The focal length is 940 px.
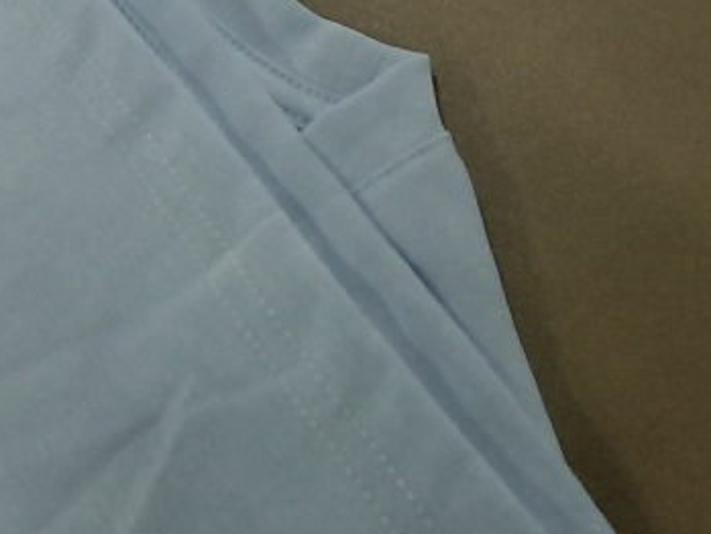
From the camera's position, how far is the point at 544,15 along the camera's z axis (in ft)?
0.624

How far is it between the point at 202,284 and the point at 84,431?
1.40 inches

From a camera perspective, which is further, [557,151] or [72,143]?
[72,143]

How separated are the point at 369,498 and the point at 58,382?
68 mm

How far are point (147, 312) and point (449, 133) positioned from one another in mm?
70

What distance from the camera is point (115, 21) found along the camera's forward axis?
0.710 ft

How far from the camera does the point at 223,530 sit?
0.586 ft

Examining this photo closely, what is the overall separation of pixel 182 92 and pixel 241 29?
0.77 inches

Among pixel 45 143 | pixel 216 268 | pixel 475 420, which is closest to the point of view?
pixel 475 420

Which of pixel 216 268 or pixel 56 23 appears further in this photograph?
pixel 56 23

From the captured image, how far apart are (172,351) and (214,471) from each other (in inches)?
0.99

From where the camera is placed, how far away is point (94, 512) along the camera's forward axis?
187 millimetres

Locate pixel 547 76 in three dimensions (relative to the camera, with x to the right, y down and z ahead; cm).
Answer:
(3.9, -3.9, 18.6)

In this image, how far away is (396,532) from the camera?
0.557 feet

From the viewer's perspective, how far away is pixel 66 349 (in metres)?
0.198

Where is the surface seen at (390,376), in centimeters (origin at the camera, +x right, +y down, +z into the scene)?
(0.7, 2.0, 17.7)

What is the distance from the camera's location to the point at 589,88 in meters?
0.183

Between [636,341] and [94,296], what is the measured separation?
0.108 m

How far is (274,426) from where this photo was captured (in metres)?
0.181

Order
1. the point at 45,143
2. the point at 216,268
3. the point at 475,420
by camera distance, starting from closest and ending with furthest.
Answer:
the point at 475,420, the point at 216,268, the point at 45,143

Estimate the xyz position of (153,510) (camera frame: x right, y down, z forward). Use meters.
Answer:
(-0.037, 0.045, 0.184)

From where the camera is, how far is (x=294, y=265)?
0.618 ft

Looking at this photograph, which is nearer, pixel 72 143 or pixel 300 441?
pixel 300 441
